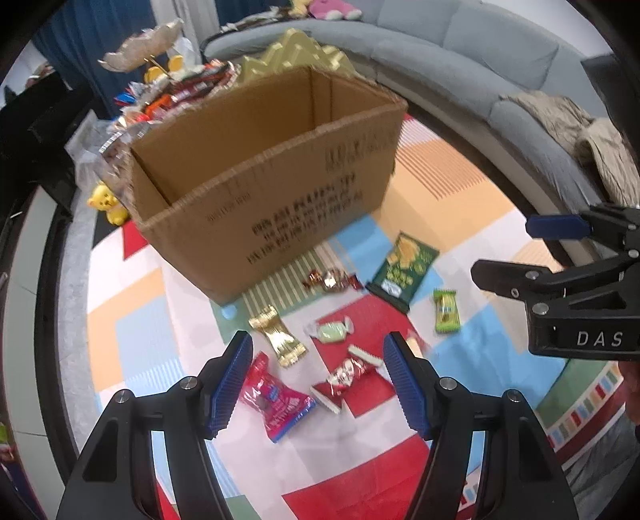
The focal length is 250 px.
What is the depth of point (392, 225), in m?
0.290
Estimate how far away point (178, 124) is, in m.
0.190
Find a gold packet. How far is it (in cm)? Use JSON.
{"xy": [267, 322], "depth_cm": 23.9}
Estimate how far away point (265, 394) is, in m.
0.188
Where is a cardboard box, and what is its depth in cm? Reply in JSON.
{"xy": [239, 185], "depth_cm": 14.1}
